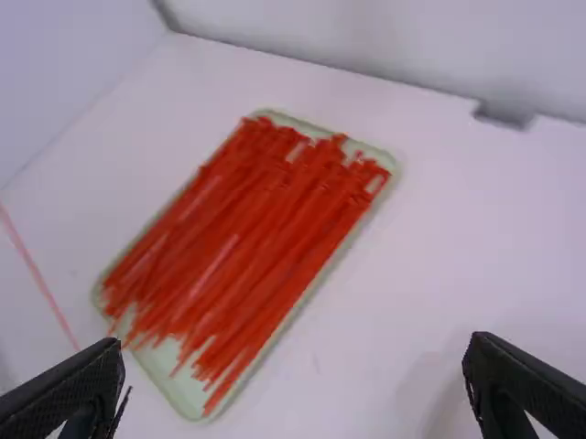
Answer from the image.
the spot at (439,369) observed depth ... 12.5 inches.
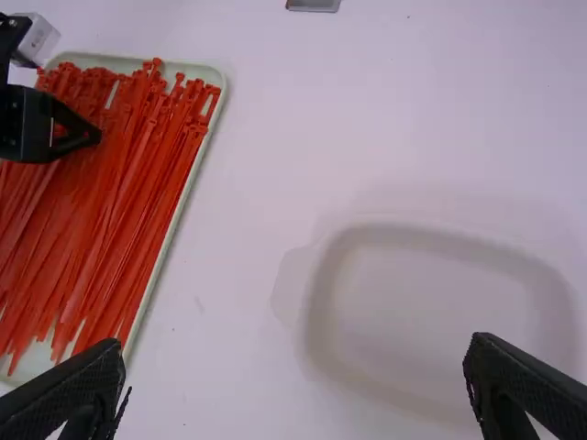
the spot at (422,257) observed depth ... 12.1 inches.
